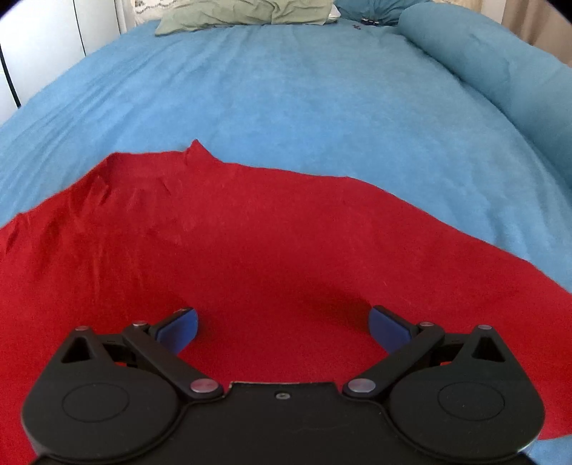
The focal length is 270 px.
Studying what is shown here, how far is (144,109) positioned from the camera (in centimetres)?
29.7

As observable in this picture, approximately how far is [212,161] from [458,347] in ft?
0.71

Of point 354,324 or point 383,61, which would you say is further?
point 383,61

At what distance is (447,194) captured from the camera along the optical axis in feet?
0.69

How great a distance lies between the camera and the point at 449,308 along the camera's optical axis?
0.464ft

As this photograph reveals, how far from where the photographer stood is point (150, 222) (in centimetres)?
18.2

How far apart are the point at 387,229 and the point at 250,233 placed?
92mm

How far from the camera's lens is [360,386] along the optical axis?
61 millimetres

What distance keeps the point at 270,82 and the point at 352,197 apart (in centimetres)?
25.8

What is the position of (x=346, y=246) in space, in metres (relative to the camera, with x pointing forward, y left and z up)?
(0.169, -0.040, 0.003)

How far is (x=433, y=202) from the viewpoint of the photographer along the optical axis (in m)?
0.21

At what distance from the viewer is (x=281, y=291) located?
0.15 metres

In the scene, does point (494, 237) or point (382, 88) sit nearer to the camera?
point (494, 237)

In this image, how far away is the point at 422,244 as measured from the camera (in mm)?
166

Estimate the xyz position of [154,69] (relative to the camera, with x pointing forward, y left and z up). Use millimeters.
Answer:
(399, 254, 359)

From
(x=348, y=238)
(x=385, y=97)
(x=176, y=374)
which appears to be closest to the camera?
(x=176, y=374)

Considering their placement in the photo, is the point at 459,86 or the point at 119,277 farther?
the point at 459,86

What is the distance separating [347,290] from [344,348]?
0.114ft

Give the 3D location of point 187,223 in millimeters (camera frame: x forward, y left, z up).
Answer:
(182, 68, 20)

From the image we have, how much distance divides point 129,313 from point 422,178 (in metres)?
0.26

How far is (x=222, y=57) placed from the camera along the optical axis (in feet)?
1.36

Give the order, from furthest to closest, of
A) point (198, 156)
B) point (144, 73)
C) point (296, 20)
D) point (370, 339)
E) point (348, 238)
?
1. point (296, 20)
2. point (144, 73)
3. point (198, 156)
4. point (348, 238)
5. point (370, 339)

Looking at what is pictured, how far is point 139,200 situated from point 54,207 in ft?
0.34
